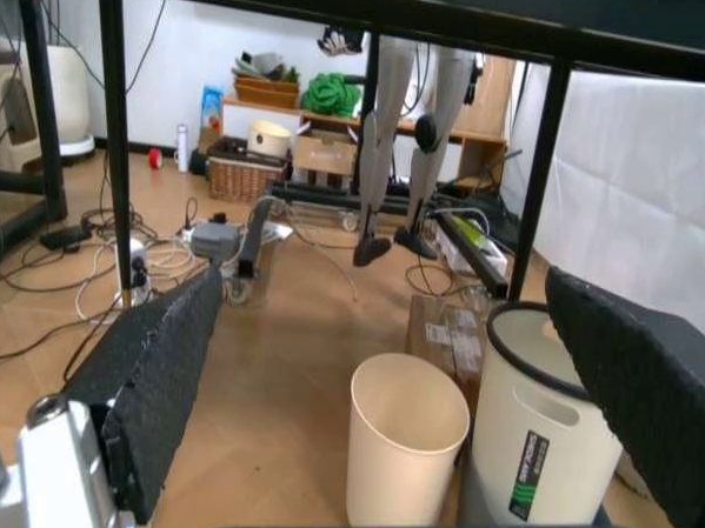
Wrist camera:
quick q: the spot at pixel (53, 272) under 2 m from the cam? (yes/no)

yes

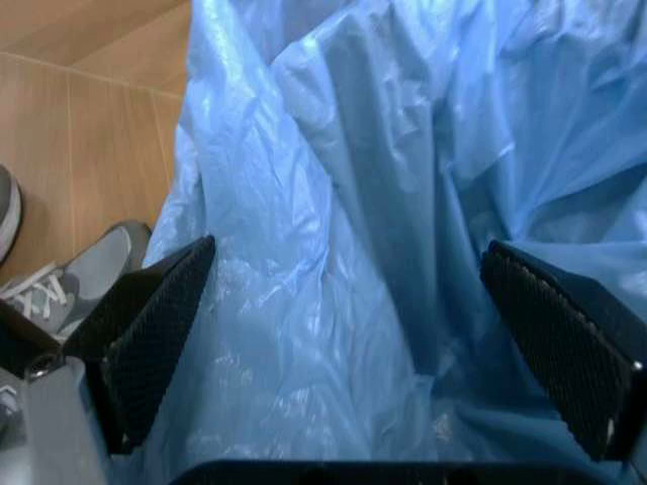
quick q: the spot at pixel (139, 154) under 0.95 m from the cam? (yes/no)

yes

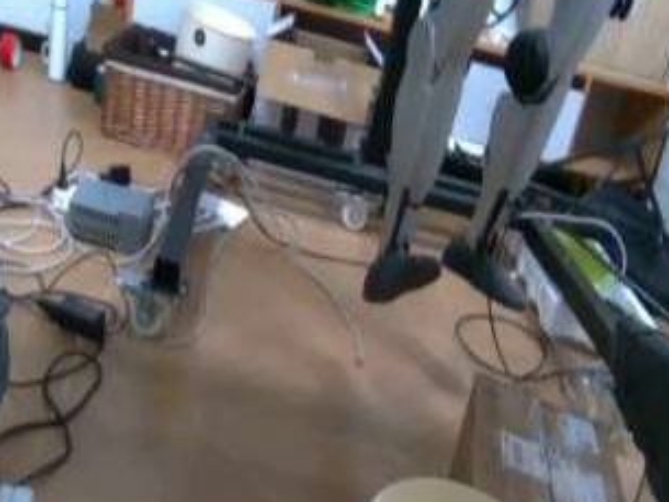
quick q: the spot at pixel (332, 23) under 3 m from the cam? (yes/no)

yes

